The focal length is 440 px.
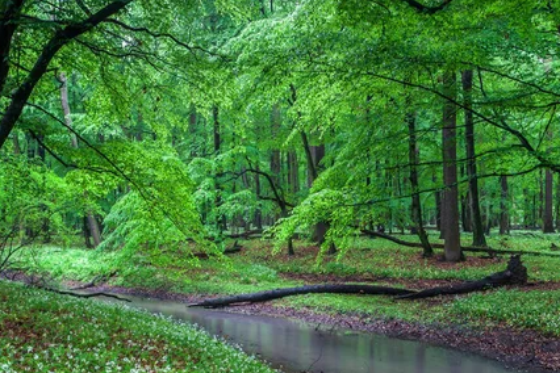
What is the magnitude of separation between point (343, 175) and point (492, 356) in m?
6.82

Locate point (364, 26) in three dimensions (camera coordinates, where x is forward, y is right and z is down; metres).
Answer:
(9.33, 1.77, -3.37)

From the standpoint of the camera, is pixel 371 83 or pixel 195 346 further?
pixel 371 83

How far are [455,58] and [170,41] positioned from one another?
667 cm

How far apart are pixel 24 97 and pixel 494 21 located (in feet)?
32.3

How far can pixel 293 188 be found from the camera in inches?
1444

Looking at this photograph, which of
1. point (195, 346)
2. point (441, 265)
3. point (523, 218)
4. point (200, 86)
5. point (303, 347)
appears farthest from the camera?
point (523, 218)

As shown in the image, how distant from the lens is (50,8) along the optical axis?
900cm

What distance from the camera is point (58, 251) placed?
25207 mm

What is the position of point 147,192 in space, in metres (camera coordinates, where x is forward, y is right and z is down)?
(9.11, -2.78, 0.12)

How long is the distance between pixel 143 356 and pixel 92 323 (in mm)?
1911

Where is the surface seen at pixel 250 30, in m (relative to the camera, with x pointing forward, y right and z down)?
(17.98, -1.24, -6.42)

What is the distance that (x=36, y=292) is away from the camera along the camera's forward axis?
11.1 meters

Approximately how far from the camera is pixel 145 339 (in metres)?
7.70

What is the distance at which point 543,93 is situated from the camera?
41.8 ft

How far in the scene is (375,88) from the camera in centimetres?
1263

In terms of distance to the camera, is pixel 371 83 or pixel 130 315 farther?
pixel 371 83

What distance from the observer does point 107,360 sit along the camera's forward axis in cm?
600

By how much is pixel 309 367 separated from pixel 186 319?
6.11 m

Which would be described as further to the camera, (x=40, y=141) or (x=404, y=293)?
(x=404, y=293)

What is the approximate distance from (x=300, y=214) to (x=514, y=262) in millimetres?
7759

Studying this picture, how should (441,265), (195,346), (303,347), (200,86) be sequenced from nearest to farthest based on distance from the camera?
(195,346) → (200,86) → (303,347) → (441,265)

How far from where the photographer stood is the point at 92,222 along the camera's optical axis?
980 inches
